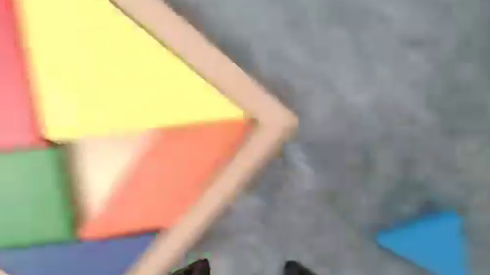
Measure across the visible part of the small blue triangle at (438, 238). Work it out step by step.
Physical size ≈ 2.4 cm
Edge pixels: (423, 268), (453, 211)
Size in pixels = √((453 - 423)² + (268 - 211)²) = 64 px
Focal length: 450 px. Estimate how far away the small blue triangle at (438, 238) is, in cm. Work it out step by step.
Distance from the camera = focal length · physical size / size in pixels = 450 · 2.4 / 64 = 16.9 cm
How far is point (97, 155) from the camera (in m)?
0.161
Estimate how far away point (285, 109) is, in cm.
15.8
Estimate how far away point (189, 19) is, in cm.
15.3
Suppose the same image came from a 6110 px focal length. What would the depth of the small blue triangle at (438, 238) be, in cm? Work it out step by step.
Distance from the camera = focal length · physical size / size in pixels = 6110 · 2.4 / 64 = 229.1 cm
